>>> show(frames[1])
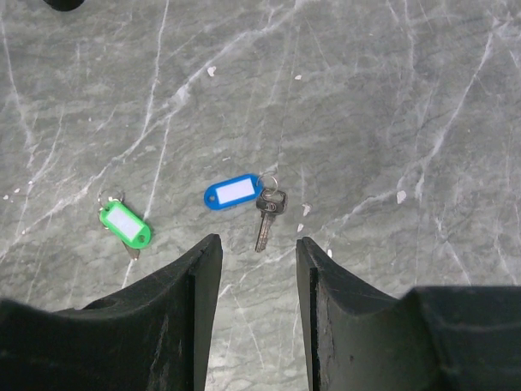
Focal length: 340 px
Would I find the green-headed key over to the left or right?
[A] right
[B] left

[B] left

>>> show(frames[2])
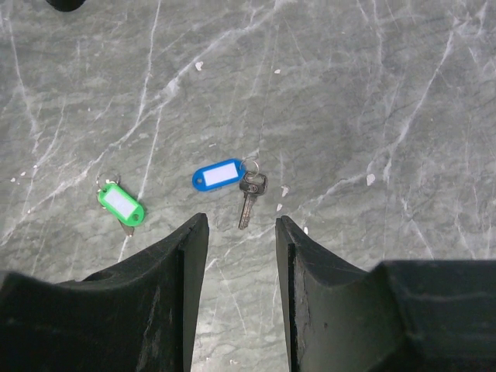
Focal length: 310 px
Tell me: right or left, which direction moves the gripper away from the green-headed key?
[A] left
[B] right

[B] right

